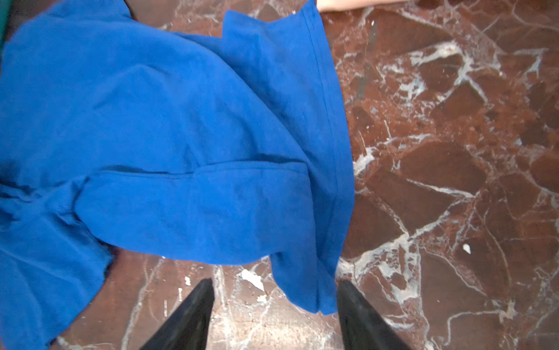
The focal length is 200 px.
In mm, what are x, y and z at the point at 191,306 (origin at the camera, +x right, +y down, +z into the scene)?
(-31, 46, 75)

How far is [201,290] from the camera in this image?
84 millimetres

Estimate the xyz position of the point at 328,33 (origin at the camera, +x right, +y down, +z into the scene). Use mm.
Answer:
(72, -170, 251)

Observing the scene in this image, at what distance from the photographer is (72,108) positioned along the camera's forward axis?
0.982 feet

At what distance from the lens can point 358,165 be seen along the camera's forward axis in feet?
0.688

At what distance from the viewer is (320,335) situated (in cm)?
18.3

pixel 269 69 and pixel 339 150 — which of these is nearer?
pixel 339 150

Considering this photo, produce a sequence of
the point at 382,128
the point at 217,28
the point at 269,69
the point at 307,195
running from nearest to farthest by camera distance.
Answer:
1. the point at 307,195
2. the point at 382,128
3. the point at 269,69
4. the point at 217,28

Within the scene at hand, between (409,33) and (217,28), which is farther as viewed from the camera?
(217,28)

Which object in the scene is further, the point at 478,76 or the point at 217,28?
the point at 217,28

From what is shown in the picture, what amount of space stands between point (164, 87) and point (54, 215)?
0.657ft

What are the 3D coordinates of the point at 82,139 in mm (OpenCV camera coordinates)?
(-275, -51, 286)

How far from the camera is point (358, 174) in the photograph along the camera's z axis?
20.8 cm

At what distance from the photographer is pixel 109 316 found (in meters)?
0.224

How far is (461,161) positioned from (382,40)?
0.154 metres

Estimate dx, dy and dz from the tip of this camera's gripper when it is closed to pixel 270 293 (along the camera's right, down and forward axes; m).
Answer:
(-0.001, 0.060, 0.104)

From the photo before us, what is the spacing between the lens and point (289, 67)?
240mm

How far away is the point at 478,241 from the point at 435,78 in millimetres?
159

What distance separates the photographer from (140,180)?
243 millimetres

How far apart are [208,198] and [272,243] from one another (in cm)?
7.8

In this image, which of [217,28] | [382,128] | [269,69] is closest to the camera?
[382,128]

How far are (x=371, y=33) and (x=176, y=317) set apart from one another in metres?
0.311

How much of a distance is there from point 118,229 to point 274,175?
0.201m

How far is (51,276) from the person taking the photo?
24.5cm

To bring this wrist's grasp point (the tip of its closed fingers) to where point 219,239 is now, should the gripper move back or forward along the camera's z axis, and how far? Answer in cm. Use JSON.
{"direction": "forward", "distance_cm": 9.9}

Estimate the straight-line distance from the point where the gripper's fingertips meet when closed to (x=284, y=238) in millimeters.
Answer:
86

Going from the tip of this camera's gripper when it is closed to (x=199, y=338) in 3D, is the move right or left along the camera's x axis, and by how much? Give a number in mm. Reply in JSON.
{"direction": "left", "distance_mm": 29}
